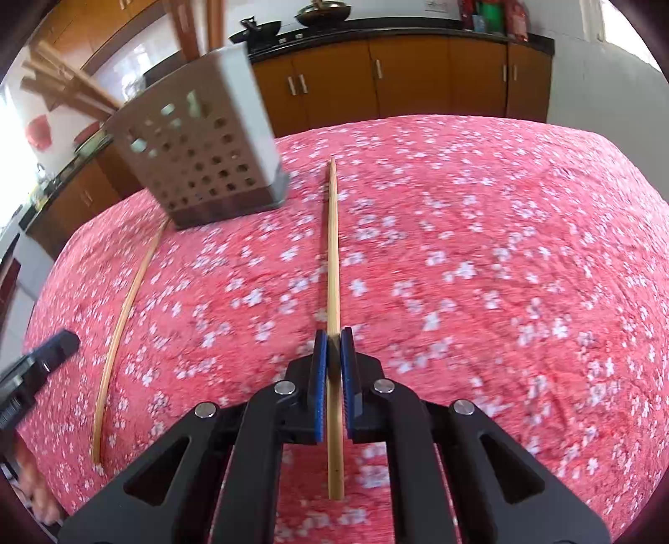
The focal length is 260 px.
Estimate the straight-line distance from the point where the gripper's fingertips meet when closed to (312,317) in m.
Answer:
0.02

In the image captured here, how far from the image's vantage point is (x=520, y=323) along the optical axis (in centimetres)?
11.0

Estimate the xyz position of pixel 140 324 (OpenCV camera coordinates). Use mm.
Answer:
(-156, 43, 162)

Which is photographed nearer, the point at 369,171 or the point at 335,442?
the point at 335,442

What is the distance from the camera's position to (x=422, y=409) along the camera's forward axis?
0.203 feet

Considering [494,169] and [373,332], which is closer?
[373,332]

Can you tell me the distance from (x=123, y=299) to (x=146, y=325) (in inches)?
2.54

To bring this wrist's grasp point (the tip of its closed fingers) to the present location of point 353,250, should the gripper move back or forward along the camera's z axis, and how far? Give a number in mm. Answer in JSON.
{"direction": "forward", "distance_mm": 37}

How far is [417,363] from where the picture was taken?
0.375ft

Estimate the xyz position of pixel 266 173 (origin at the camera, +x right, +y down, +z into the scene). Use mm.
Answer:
(-54, -79, 190)

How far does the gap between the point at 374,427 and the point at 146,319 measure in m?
0.19

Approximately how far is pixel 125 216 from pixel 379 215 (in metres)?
0.39

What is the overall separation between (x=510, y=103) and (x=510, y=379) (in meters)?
1.67

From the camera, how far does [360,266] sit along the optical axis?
0.16 meters

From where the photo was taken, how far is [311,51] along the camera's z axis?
2.894ft

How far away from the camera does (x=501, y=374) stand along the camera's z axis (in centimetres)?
9.9

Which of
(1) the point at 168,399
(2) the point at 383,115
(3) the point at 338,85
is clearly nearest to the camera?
(1) the point at 168,399

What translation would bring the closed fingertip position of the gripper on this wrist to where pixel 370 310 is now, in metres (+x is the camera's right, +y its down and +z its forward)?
(0.018, -0.016, 0.008)

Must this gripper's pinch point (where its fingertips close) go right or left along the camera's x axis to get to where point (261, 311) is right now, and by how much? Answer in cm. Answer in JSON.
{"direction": "left", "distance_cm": 4.5}

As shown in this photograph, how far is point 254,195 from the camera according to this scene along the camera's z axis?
0.20m

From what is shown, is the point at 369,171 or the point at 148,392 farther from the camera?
the point at 369,171

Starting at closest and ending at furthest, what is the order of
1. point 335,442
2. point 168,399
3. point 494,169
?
1. point 335,442
2. point 168,399
3. point 494,169

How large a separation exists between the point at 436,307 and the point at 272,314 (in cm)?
9.2

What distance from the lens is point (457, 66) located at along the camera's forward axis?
0.90 metres

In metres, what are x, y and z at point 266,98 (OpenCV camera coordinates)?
(-0.342, -0.884, 1.071)

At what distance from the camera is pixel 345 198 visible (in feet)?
0.66

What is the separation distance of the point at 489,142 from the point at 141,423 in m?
0.41
